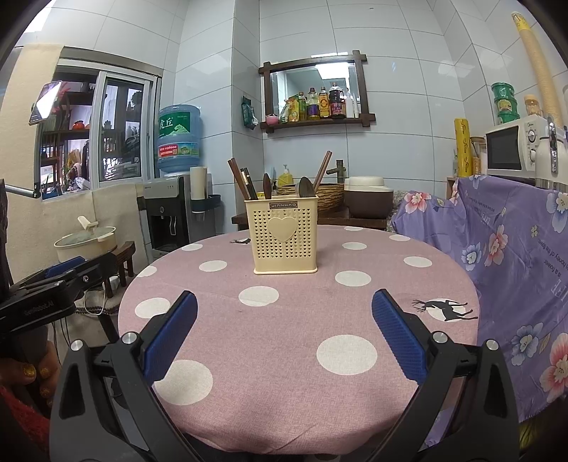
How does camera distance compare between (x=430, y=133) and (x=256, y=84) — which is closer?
(x=430, y=133)

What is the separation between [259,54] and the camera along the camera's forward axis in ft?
4.267

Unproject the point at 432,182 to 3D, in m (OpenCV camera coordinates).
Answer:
(0.972, -0.308, 1.169)

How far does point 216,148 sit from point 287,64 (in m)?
0.820

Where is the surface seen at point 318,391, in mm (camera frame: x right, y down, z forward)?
(33, 158, 170)

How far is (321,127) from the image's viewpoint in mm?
1332

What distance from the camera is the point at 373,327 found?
0.256m

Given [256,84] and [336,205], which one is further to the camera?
[256,84]

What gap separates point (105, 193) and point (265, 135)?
1128 mm

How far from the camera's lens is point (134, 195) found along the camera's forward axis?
103.7 cm

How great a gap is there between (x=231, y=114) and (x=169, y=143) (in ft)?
1.264

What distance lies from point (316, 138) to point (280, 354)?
4.534ft

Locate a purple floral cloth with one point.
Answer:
[512, 256]

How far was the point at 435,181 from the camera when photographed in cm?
116.2

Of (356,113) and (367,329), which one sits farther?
(356,113)

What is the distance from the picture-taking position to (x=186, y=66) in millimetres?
1105

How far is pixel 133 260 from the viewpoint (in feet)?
3.386

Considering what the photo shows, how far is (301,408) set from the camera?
15.1cm
